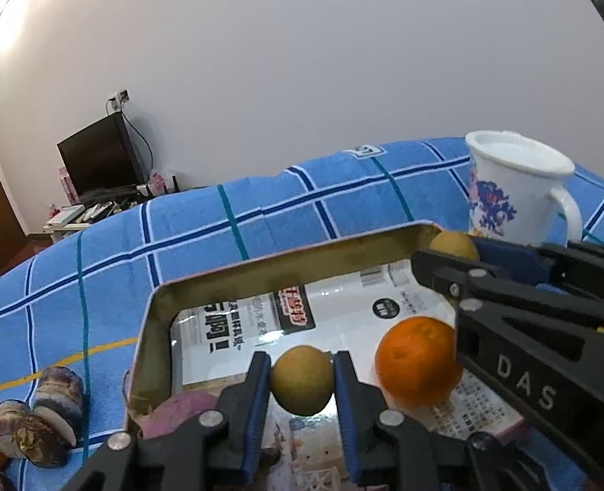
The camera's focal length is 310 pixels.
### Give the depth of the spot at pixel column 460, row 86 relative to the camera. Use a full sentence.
The distance from the camera to the spot at pixel column 460, row 86 is 0.887m.

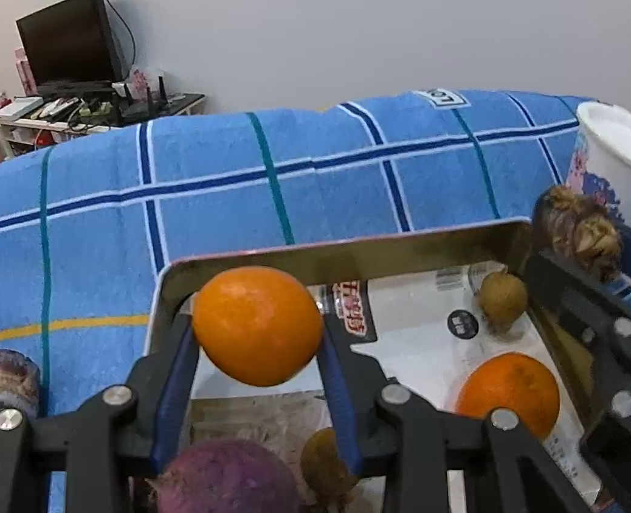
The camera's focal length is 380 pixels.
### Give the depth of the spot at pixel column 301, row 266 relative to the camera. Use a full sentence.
The distance from the camera to the spot at pixel column 301, row 266 is 0.181m.

